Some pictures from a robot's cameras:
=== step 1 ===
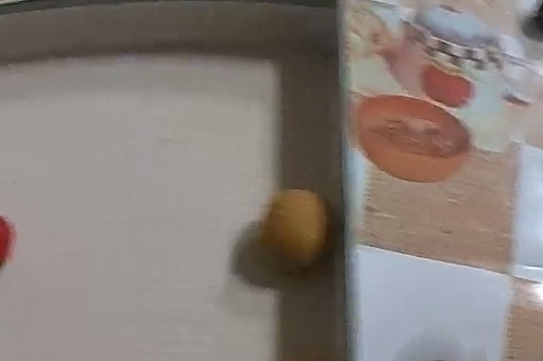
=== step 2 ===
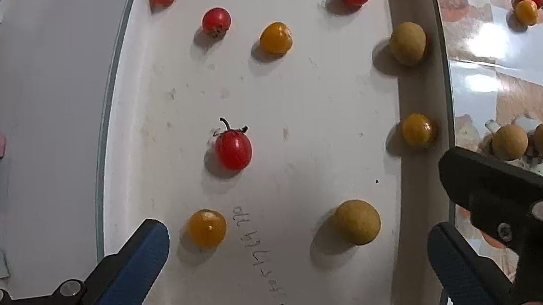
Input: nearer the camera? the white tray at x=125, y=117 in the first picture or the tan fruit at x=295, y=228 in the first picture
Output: The tan fruit
